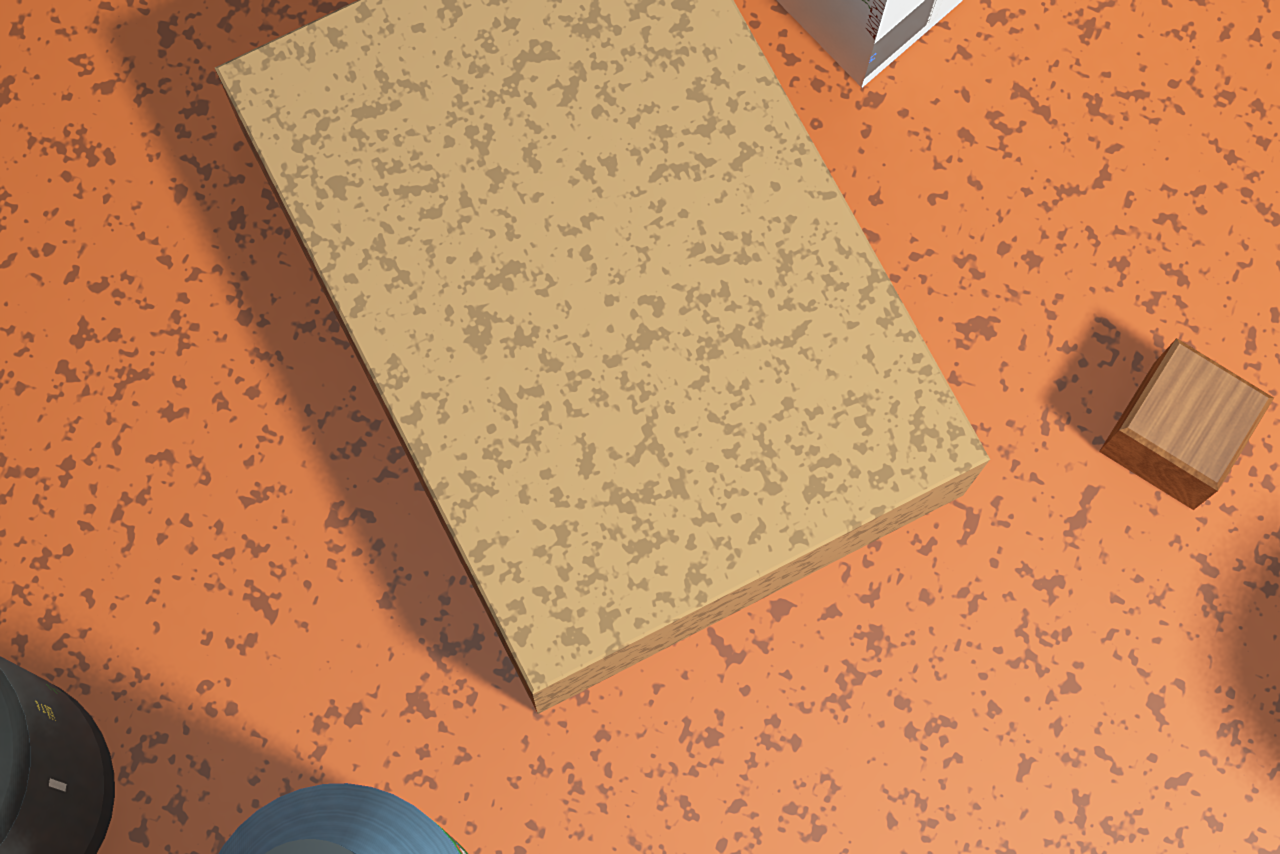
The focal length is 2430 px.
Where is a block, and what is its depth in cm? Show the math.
Location: (1186, 424)
Edges: (1151, 483), (1222, 367)
Size in pixels = sqrt((1222 - 1151)**2 + (483 - 367)**2) = 136 px
Physical size ~ 3.8 cm
Depth = focal length * physical size / size in pixels = 2430 * 3.8 / 136 = 67.9 cm
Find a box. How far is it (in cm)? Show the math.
Location: (602, 309)
Edges: (374, 391), (824, 163)
Size in pixels = sqrt((824 - 374)**2 + (391 - 163)**2) = 504 px
Physical size ~ 13.1 cm
Depth = focal length * physical size / size in pixels = 2430 * 13.1 / 504 = 63.2 cm
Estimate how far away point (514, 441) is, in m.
0.617
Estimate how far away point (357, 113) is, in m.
0.636
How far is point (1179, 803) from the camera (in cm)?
64.9
